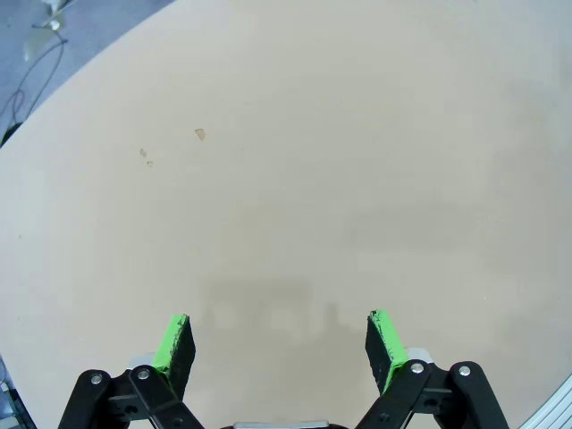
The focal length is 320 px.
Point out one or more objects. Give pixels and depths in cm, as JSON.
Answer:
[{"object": "tan counter", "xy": [296, 135], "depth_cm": 26.7}]

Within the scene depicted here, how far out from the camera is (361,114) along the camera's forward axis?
0.263 m

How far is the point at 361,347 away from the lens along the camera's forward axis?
23.3 centimetres

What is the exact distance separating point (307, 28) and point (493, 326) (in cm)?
32.6

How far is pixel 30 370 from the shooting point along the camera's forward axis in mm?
261

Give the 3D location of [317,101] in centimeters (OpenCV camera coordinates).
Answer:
(2.8, -10.3, 27.0)

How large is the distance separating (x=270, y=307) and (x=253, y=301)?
0.014m

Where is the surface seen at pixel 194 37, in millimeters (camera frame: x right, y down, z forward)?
(-98, -195, 300)

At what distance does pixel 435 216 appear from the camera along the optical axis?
24.2 cm

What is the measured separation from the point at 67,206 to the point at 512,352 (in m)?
0.449

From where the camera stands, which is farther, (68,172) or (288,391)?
(68,172)

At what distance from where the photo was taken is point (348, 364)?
232 mm

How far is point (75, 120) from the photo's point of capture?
0.302 m

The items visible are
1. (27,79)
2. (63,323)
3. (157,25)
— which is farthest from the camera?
(27,79)

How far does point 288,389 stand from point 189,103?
0.268 m

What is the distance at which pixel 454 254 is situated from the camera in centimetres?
23.5

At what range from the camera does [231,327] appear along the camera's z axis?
0.810 ft

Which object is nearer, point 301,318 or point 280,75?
point 301,318
